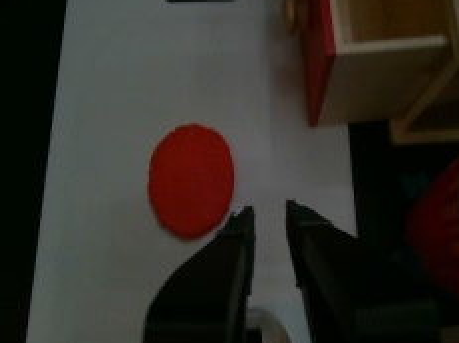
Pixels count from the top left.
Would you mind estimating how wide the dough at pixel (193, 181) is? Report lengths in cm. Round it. 7 cm.
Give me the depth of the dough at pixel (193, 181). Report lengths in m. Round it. 0.24 m.
